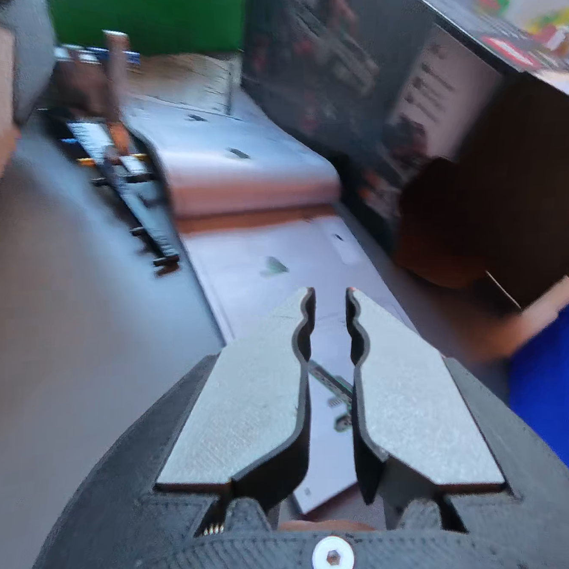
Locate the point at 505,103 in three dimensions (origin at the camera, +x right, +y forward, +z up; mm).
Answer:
(122, 182, 97)

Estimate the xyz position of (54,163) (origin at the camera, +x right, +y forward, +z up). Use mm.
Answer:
(-150, 269, 78)

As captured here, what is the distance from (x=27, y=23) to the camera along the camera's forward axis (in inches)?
7.06

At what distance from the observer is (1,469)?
15.1 centimetres

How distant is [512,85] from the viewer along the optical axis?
0.17 meters

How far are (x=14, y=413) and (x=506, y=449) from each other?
195 mm

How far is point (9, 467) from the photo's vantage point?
15.2cm

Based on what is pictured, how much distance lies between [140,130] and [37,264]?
0.13m

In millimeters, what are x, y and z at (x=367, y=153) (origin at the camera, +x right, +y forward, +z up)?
(67, 268, 97)

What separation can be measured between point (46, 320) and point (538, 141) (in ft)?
0.94

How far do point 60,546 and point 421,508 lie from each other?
5.9 centimetres

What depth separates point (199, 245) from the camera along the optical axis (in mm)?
244

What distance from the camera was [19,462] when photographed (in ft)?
0.50

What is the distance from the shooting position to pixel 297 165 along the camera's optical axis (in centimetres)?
27.4

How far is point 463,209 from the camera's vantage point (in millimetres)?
252

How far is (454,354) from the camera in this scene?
0.23 meters

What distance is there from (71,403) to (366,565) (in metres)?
0.17
